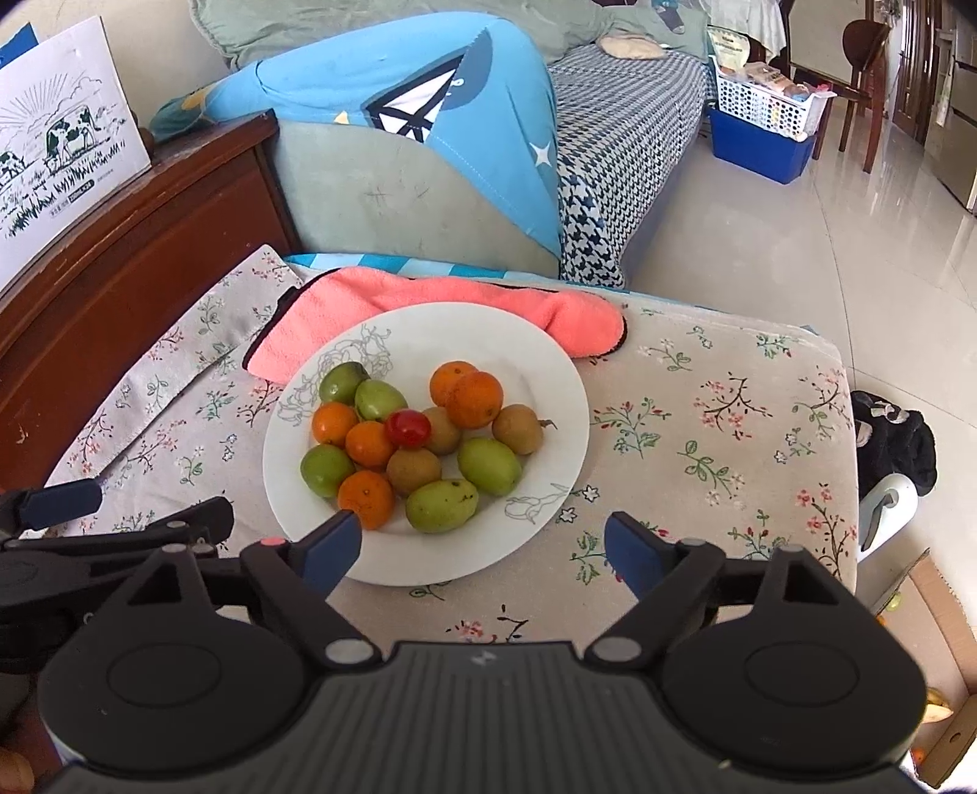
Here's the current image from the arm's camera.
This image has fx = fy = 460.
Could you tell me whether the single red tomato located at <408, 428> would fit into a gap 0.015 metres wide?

no

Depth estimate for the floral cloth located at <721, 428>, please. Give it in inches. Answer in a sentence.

Along the camera's viewing axis, the floral cloth located at <721, 428> is 10.3 inches out.

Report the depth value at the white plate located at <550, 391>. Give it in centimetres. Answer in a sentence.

Seen from the camera, the white plate located at <550, 391> lies at a depth of 27.4 centimetres.

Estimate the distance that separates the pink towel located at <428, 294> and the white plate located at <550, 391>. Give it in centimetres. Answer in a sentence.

The distance from the pink towel located at <428, 294> to the white plate located at <550, 391> is 13.1 centimetres.

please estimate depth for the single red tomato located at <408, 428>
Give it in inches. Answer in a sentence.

The distance from the camera to the single red tomato located at <408, 428> is 9.2 inches.

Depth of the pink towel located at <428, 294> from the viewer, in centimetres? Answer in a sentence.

The range from the camera to the pink towel located at <428, 294> is 33.9 centimetres.

